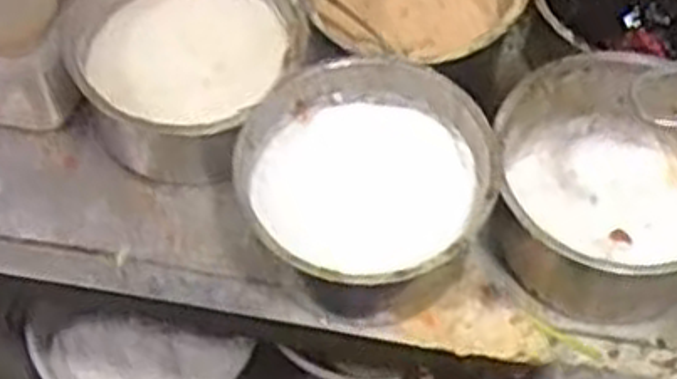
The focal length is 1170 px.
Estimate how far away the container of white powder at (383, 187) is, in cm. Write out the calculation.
Endpoints: (231, 177), (501, 177)
True size ≈ 17.1 cm
Apparent size = 501 - 231 = 270 px
Depth = focal length * true size / apparent size = 1170 * 17.1 / 270 = 74.1 cm
